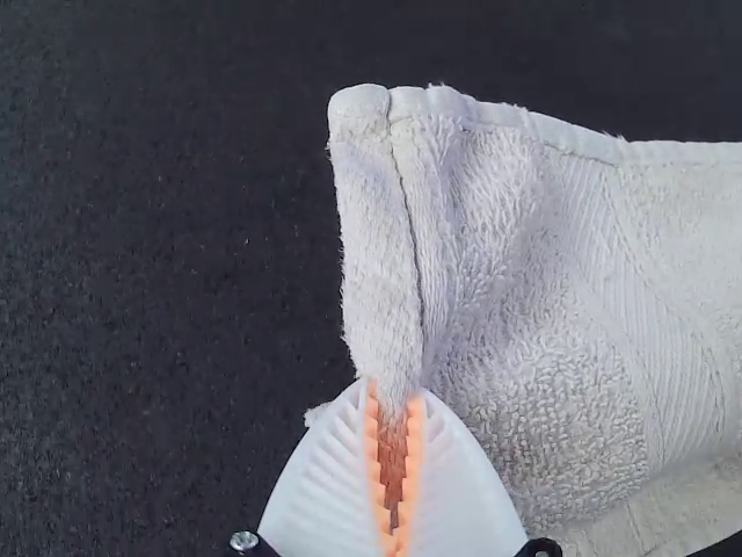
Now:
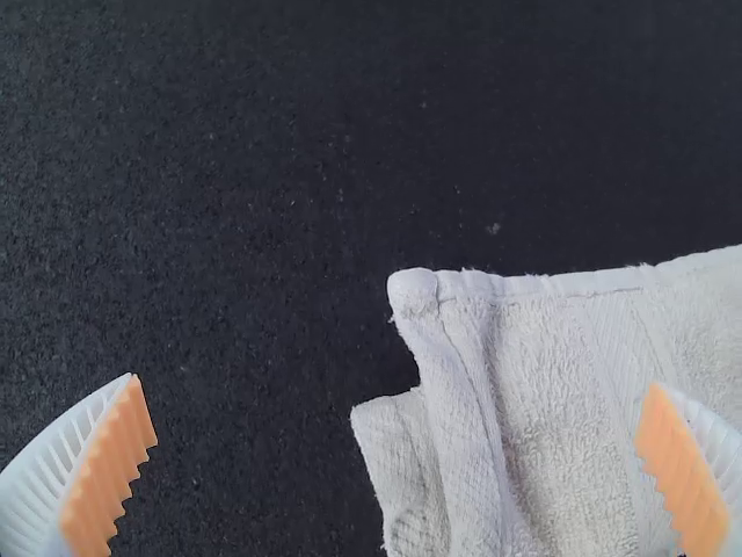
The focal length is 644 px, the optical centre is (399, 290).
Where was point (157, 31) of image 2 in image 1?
[102, 72]
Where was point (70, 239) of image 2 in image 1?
[26, 290]
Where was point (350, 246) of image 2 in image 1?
[305, 282]
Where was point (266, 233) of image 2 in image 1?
[219, 274]
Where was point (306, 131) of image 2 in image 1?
[254, 167]
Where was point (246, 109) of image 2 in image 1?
[193, 148]
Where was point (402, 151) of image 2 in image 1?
hidden
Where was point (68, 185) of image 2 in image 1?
[23, 234]
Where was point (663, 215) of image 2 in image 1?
hidden
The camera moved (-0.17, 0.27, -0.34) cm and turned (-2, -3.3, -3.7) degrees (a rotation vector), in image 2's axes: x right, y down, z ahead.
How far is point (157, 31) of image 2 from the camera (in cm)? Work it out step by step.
Match in image 1: (102, 72)
Lens distortion: too large to triangulate
Depth by eye ≈ 20.7 cm
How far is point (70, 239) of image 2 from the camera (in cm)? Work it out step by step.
Match in image 1: (26, 290)
Lens distortion: too large to triangulate
Depth by eye ≈ 18.9 cm
